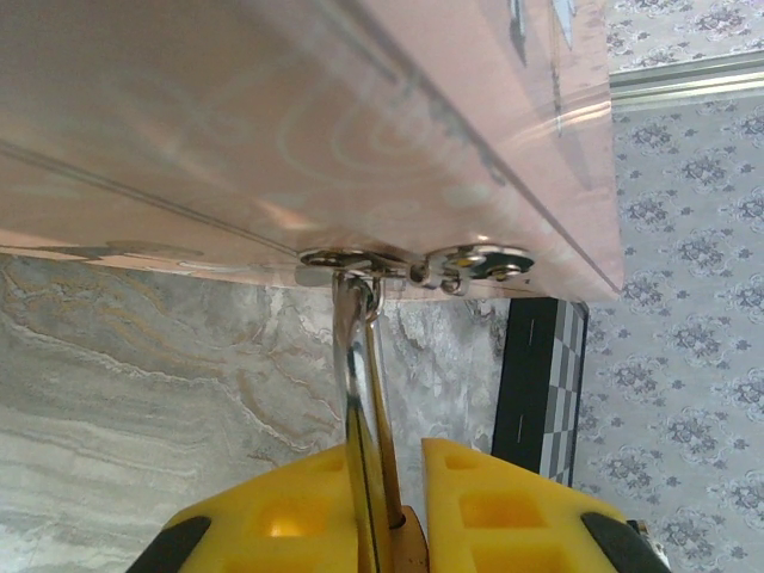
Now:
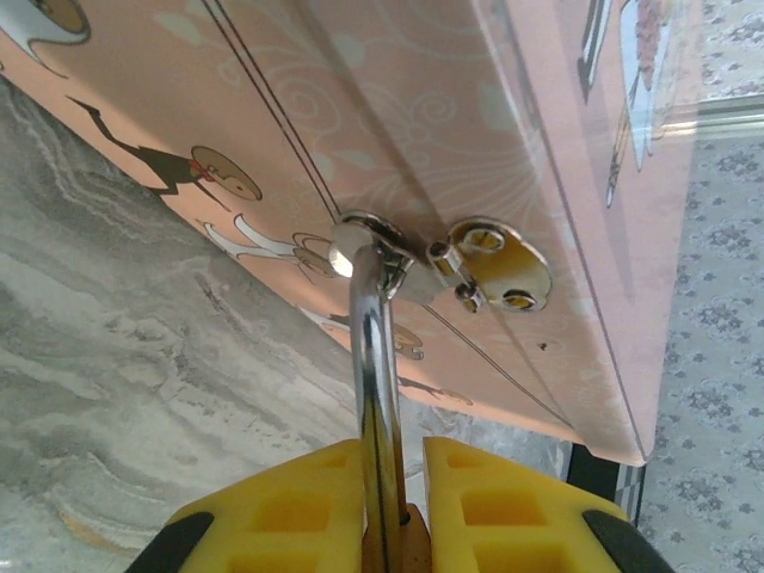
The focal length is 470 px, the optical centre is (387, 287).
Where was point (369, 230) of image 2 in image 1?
moved
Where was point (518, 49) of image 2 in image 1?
moved
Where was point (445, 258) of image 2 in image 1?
moved
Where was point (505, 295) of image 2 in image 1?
moved
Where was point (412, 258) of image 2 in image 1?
moved
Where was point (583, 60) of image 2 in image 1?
moved
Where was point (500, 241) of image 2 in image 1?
moved
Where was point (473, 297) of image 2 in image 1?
moved
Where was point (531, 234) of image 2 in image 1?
moved
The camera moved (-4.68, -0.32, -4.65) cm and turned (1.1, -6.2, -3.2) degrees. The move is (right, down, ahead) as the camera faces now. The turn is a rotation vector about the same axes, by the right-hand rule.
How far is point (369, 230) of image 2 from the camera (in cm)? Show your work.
Same point in image 1: it moved, so can't triangulate
Estimated depth ≈ 7.0 cm
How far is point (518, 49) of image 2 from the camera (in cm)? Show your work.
Same point in image 1: it moved, so can't triangulate
Estimated depth ≈ 4.5 cm
